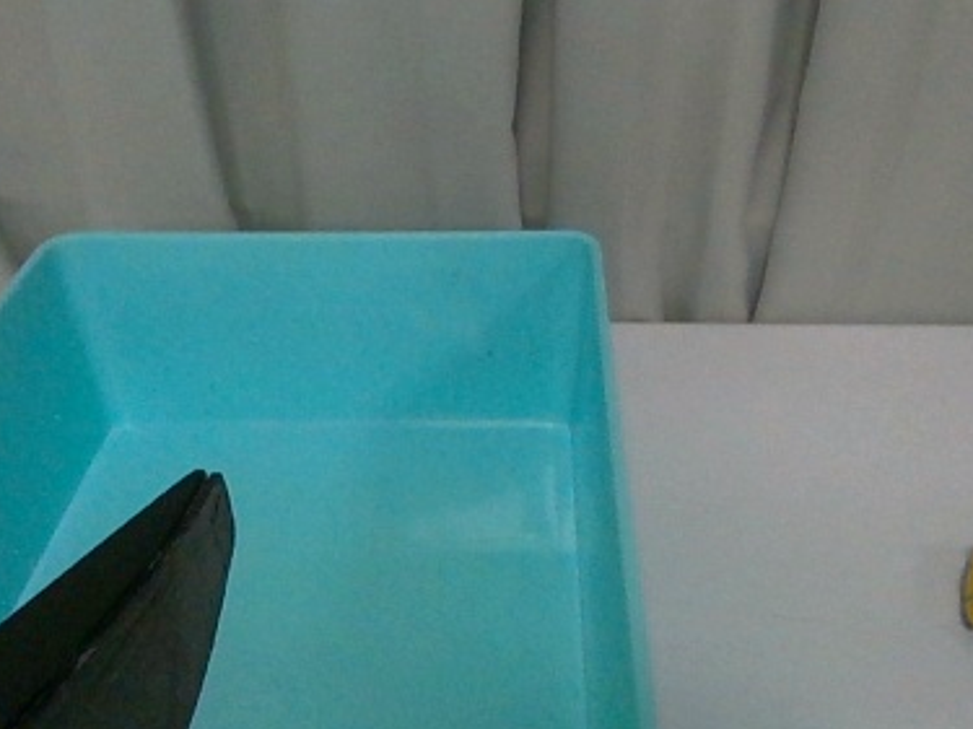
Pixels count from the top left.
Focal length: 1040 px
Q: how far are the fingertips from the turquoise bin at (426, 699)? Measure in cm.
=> 30.1
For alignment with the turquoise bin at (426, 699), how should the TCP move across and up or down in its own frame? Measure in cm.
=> left by 4.8; down by 24.9
